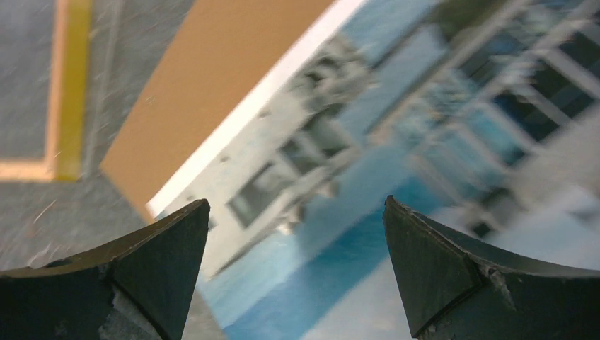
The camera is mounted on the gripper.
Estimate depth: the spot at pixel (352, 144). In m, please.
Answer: Estimated at 0.178 m.
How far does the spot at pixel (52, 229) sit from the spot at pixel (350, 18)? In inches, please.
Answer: I get 12.4 in.
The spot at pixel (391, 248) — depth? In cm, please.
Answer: The camera is 13.6 cm from the spot at pixel (391, 248).
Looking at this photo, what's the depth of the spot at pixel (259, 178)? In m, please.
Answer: It's roughly 0.199 m from the lens.
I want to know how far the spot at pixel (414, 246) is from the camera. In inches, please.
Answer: The camera is 4.3 in from the spot at pixel (414, 246).
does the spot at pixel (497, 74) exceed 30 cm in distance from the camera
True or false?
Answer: False.
